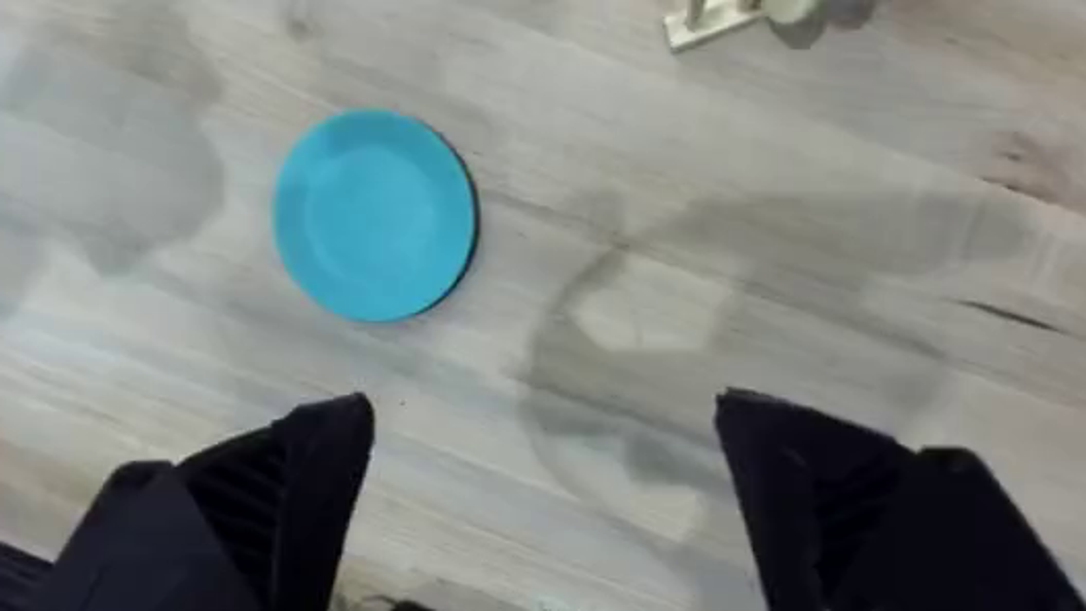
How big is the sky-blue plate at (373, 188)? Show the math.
Real size ≈ 11.4 cm
Edges: (375, 110), (375, 319)
Apparent size = 319 − 110 = 209 px
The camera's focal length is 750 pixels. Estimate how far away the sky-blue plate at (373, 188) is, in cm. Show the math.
Depth = focal length × real size / apparent size = 750 × 11.4 / 209 = 40.9 cm
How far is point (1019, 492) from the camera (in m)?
0.400
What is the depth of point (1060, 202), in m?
0.374
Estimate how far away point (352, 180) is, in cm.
41.5
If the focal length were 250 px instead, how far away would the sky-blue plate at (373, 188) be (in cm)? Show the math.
Depth = focal length × real size / apparent size = 250 × 11.4 / 209 = 13.6 cm
